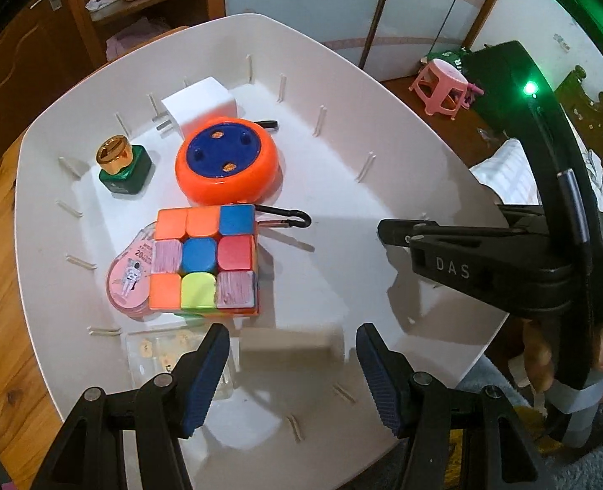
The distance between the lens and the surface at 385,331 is 16.8 cm.
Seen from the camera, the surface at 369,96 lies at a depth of 14.7 cm.
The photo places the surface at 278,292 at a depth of 17.0 cm.
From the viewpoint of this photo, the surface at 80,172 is 17.9 cm away.
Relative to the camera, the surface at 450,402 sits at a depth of 6.0 cm.
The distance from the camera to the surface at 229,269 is 11.6 cm.
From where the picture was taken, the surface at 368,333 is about 9.7 cm away.
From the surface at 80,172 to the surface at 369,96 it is 26.8 cm.
